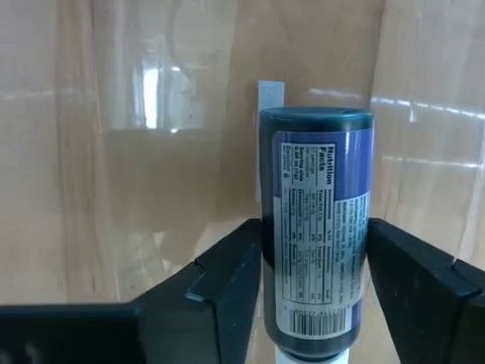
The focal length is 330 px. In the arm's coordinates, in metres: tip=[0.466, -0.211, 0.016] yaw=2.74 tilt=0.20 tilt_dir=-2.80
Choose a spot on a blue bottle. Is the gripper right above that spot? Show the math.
Blue bottle: pixel (315, 233)
Going straight down, the gripper lands at: (321, 237)
Error right in the picture ≈ -0.007 m
Error up in the picture ≈ 0.010 m
Picture right, in the arm's axes = (cos(yaw), sin(yaw)) = (cos(2.74), sin(2.74)) = (-0.920, 0.391)
Picture up, in the arm's axes = (-sin(yaw), cos(yaw)) = (-0.391, -0.920)
Move = error right * picture right + error up * picture up = -0.007 * (-0.920, 0.391) + 0.010 * (-0.391, -0.920) = (0.003, -0.012) m
Target = tip + move = (0.466, -0.211) + (0.003, -0.012) = (0.469, -0.223) m
Length of the move = sqrt(0.003^2 + (-0.012)^2) = 0.012 m
Lined up (within 0.02 m)? 0.012 < 0.02, so yes
